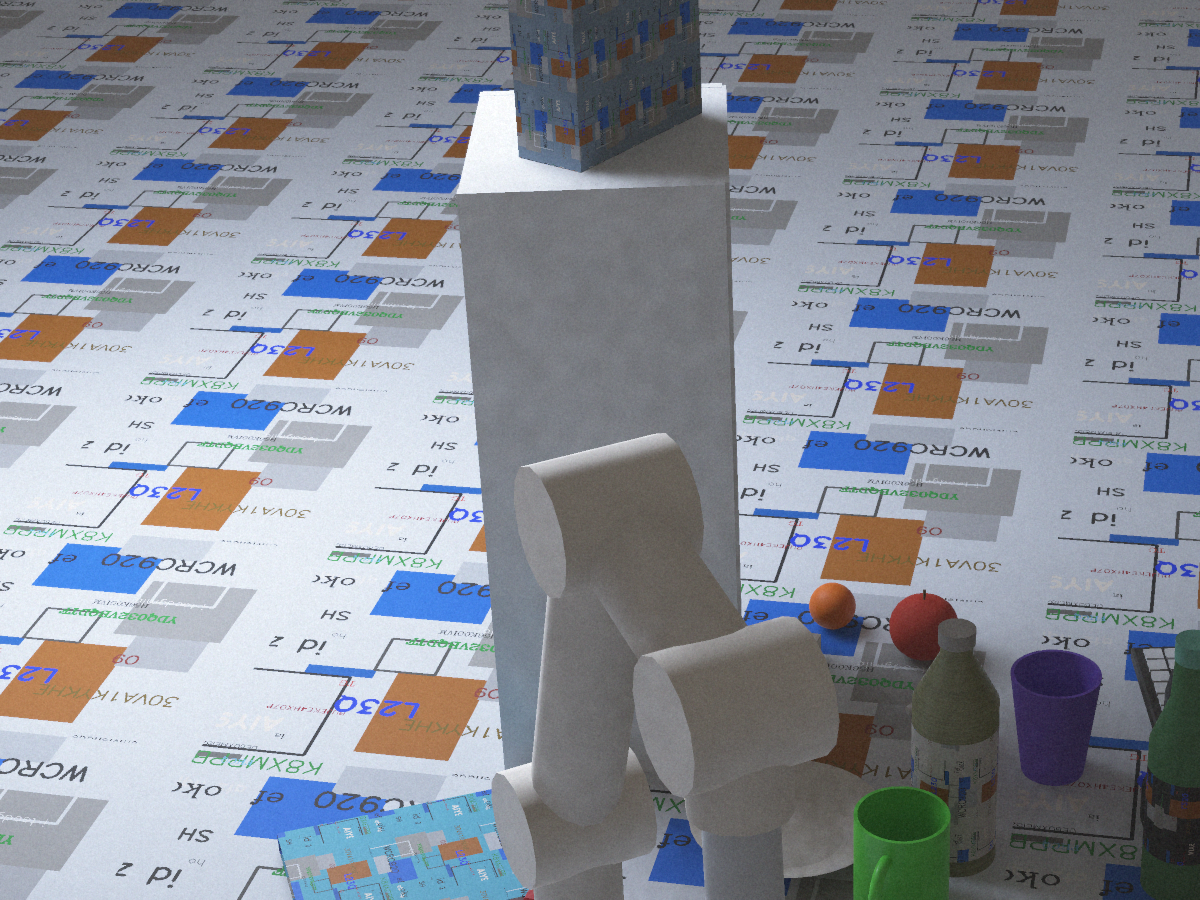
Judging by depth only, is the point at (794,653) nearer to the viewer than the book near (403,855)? yes
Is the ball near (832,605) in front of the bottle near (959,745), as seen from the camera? no
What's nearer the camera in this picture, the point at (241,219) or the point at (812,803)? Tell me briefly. Looks like the point at (812,803).
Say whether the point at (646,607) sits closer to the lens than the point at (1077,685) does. yes
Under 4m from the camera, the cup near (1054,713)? yes
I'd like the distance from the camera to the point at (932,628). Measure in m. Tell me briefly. Roughly 2.25m from the viewpoint.
